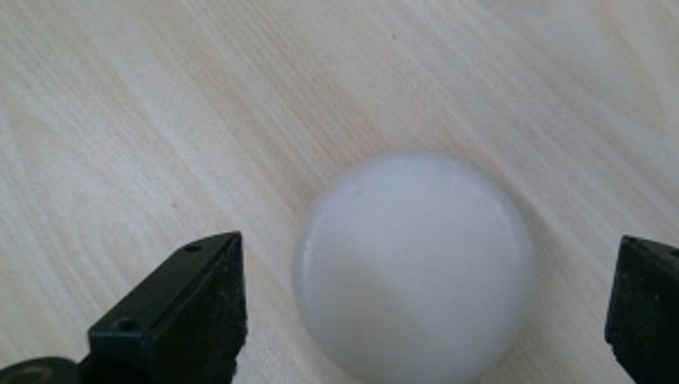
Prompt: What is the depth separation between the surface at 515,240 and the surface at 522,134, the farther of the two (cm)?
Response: around 3.6 centimeters

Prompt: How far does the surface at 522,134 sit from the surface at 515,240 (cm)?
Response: around 5.1 centimeters

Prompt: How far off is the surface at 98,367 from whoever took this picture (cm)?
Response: around 6.5 centimeters

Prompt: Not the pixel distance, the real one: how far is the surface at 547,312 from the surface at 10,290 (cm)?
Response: around 18.1 centimeters

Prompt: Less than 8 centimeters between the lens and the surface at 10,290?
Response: nope

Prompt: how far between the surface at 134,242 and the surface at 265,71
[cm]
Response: around 7.4 centimeters

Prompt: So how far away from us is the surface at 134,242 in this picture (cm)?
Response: around 17.1 centimeters

